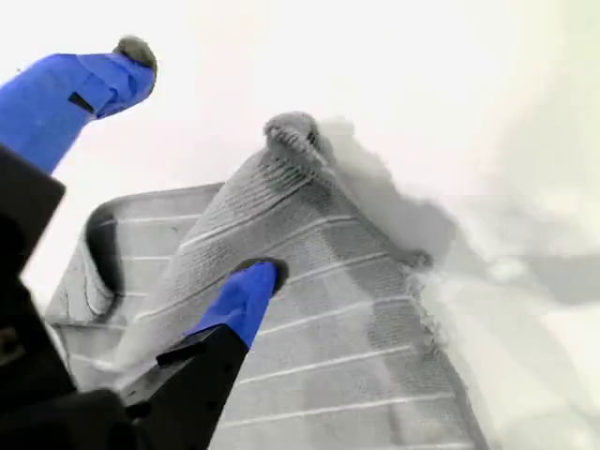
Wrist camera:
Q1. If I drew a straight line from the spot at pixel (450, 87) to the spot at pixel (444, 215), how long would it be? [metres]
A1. About 0.047 m apart.

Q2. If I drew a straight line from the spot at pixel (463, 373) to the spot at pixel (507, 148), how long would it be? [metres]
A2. About 0.087 m apart.

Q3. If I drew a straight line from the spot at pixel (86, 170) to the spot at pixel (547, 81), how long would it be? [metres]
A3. About 0.239 m apart.

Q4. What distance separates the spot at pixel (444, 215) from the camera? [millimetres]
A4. I'd say 162 mm.

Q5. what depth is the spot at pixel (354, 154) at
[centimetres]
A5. That's 17.5 cm.

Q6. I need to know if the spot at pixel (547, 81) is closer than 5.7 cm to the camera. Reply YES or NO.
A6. NO.

